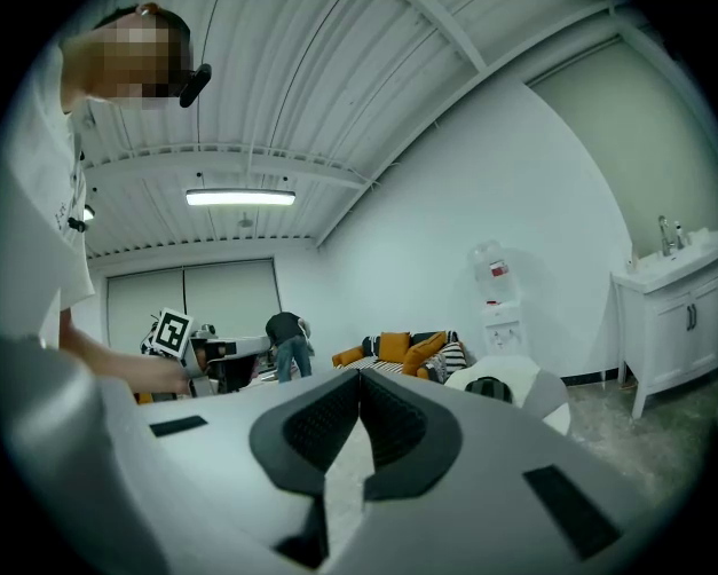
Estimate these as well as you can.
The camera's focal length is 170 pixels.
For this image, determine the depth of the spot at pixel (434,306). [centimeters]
~179 cm
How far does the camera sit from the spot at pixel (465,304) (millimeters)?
~1504 mm
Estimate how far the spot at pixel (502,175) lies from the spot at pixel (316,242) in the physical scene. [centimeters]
~345 cm
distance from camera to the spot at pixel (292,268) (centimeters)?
~340 cm
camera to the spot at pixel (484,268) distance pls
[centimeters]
~109 cm
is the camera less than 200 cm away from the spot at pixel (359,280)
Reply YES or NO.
NO
